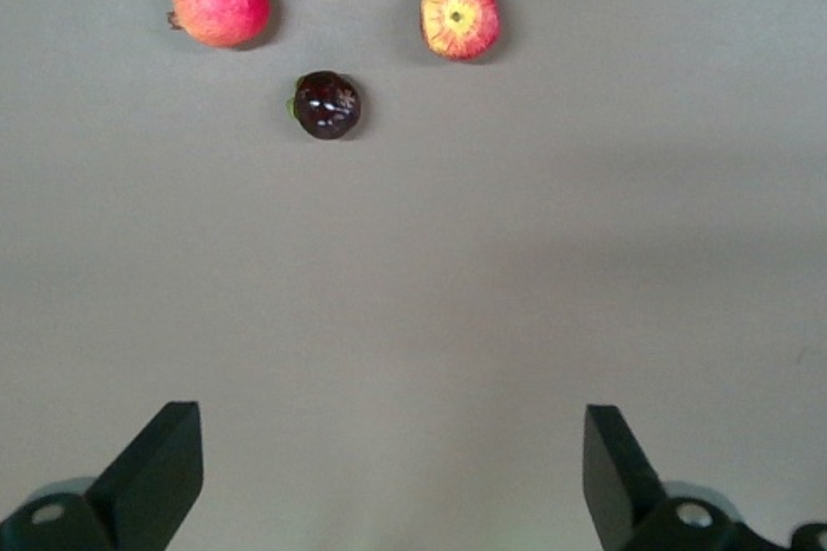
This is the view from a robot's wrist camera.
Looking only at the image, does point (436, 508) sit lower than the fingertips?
yes
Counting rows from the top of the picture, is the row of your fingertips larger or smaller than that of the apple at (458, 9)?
larger
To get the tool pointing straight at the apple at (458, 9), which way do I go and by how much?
31 mm to the right, then 179 mm up
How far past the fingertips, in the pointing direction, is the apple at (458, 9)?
388 mm
